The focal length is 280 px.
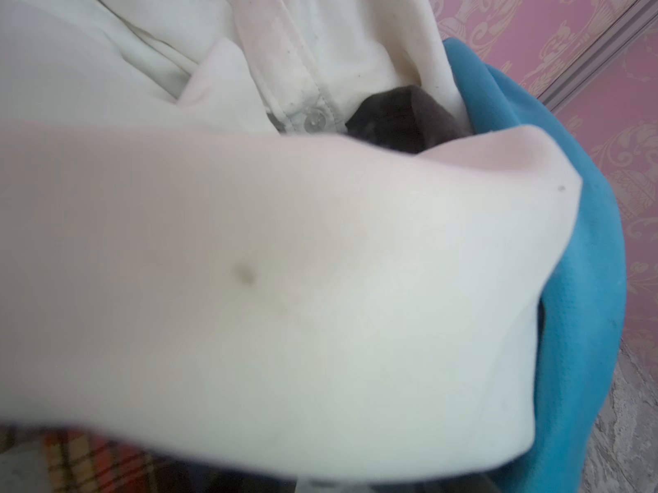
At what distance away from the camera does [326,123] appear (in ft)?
0.479

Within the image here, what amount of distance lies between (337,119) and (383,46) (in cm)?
5.2

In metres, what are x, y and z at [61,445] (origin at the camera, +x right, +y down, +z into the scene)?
(-0.106, 0.074, 0.120)

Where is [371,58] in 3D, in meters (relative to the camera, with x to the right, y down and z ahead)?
(0.024, -0.099, 0.153)

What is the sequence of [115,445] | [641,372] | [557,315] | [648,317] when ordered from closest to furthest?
1. [557,315]
2. [115,445]
3. [641,372]
4. [648,317]

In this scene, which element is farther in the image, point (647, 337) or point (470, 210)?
point (647, 337)

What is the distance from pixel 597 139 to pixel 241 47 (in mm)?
621

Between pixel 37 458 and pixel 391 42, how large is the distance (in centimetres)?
24.1

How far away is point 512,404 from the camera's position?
0.238 ft

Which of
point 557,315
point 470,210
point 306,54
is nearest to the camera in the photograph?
point 470,210

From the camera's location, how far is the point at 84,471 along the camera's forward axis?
0.117 meters

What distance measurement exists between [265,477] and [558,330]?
0.308 feet

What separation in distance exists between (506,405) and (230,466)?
72 millimetres

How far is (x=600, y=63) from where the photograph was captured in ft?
1.418

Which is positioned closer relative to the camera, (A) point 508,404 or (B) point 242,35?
(A) point 508,404

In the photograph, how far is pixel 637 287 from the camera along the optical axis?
1.424 ft

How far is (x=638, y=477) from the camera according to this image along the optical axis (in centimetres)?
26.0

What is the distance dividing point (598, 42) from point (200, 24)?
624mm

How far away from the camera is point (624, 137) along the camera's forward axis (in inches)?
16.87

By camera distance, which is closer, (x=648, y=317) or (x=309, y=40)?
(x=309, y=40)

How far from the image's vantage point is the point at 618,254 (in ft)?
0.340

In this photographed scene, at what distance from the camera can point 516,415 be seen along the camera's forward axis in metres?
0.074

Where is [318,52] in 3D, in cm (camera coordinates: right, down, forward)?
(-0.5, -9.5, 14.4)
